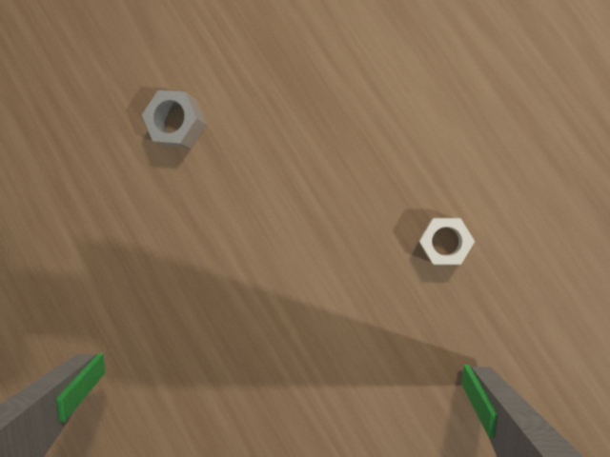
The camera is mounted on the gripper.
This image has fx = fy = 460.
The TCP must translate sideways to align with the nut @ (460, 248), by 2 in right.
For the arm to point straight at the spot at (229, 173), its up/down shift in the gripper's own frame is 2 in up.
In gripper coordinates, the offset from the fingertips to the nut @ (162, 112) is 2 in left, 3 in up and 1 in forward.
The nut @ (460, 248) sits 5 in from the camera.
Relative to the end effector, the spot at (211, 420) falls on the left.
